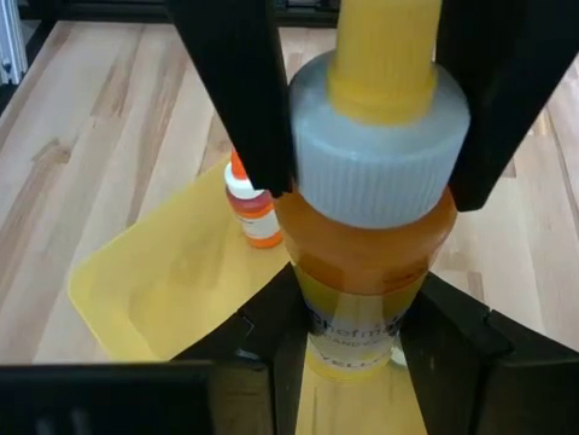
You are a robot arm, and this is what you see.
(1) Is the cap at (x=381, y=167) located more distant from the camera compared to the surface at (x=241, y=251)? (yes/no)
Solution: No
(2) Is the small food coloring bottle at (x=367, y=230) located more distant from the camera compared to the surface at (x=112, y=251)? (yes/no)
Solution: No
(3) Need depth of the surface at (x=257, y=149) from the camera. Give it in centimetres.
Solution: About 5.7 centimetres
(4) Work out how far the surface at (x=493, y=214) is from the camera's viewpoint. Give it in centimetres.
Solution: About 33.9 centimetres
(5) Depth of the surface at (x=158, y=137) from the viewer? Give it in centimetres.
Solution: About 41.4 centimetres
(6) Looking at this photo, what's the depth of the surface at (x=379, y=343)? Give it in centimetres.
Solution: About 9.3 centimetres
